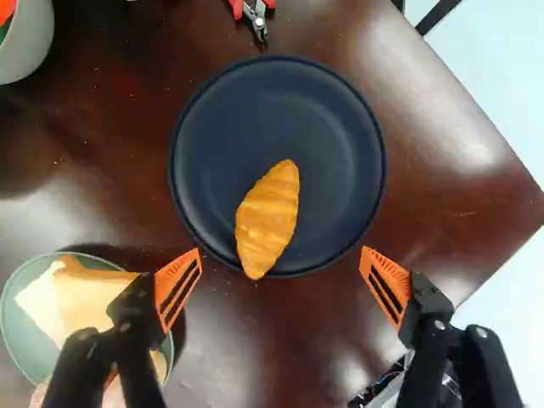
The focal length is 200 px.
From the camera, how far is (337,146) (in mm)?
245

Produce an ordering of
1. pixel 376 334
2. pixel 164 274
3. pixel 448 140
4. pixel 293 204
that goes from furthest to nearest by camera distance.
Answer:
1. pixel 376 334
2. pixel 448 140
3. pixel 293 204
4. pixel 164 274

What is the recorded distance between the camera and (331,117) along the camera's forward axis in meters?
0.238

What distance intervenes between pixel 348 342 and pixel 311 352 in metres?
0.056

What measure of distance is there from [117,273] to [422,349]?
0.300 meters

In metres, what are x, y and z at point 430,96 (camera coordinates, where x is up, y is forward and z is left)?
(0.141, 0.241, -0.183)

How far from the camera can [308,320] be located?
0.936 feet

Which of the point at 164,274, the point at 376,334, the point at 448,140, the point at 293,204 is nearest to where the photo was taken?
the point at 164,274

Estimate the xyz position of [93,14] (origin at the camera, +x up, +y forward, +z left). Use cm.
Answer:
(23.7, 22.5, 22.1)

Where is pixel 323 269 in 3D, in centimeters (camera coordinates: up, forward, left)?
(-7.7, 27.4, -5.9)

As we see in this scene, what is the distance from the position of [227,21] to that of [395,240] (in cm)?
33.8

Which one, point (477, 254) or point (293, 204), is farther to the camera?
point (477, 254)

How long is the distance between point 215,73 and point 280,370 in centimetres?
40.2

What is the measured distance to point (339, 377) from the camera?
300mm

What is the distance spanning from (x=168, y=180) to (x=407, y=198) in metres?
0.297

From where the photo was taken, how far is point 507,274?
3.110 feet

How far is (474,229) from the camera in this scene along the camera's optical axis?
10.47 inches

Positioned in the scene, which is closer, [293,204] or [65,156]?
[293,204]

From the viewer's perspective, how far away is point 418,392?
0.253 ft

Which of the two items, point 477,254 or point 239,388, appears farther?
point 239,388

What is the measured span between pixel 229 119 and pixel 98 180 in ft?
0.615

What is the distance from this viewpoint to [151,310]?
0.366 ft

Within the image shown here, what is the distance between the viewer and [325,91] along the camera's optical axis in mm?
229
